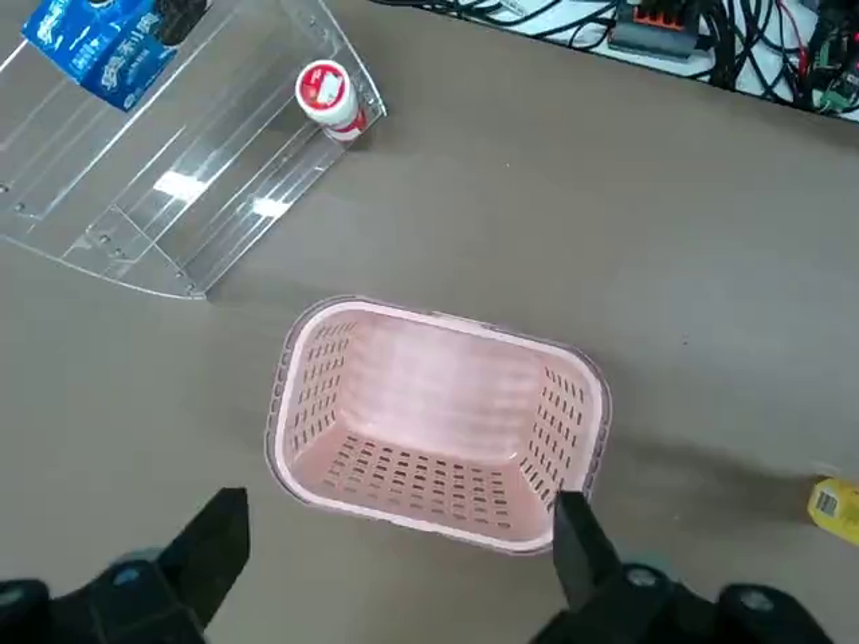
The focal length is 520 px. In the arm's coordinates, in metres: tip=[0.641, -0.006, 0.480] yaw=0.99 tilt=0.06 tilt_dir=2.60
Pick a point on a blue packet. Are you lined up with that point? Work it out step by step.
Blue packet: pixel (114, 46)
Spot straight below the gripper: (432, 346)
Gap right in the picture ~ -0.224 m
Gap up in the picture ~ 0.241 m
Picture right, in the arm's axes = (cos(yaw), sin(yaw)) = (cos(0.99), sin(0.99)) = (0.549, 0.836)
Picture up, in the arm's axes = (-sin(yaw), cos(yaw)) = (-0.836, 0.549)
Move = gap right * picture right + gap up * picture up = -0.224 * (0.549, 0.836) + 0.241 * (-0.836, 0.549) = (-0.324, -0.055) m
New position = tip + move = (0.641, -0.006) + (-0.324, -0.055) = (0.317, -0.061) m
Distance to move = sqrt((-0.324)**2 + (-0.055)**2) = 0.329 m
Lined up (within 0.02 m)? 0.329 >= 0.02, so no
